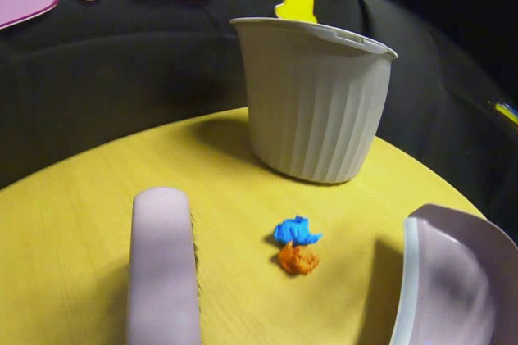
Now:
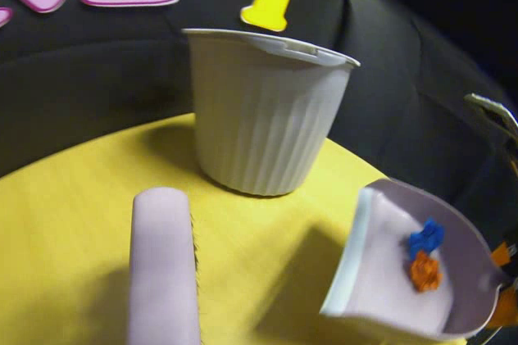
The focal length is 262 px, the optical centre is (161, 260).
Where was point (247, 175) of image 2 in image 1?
[306, 163]
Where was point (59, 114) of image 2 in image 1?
[110, 103]
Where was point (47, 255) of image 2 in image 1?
[101, 239]
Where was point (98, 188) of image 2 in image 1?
[153, 176]
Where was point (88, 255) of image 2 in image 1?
hidden
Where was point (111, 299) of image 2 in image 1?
hidden
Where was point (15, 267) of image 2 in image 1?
[63, 252]
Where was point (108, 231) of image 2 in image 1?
hidden
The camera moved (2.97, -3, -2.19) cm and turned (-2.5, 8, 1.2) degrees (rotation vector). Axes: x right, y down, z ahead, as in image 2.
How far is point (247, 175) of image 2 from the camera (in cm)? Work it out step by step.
Same point in image 1: (306, 163)
Lens distortion: too large to triangulate
Depth by eye ≈ 30.6 cm
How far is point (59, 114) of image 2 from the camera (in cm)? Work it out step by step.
Same point in image 1: (110, 103)
Lens distortion: too large to triangulate
Depth by eye ≈ 33.1 cm
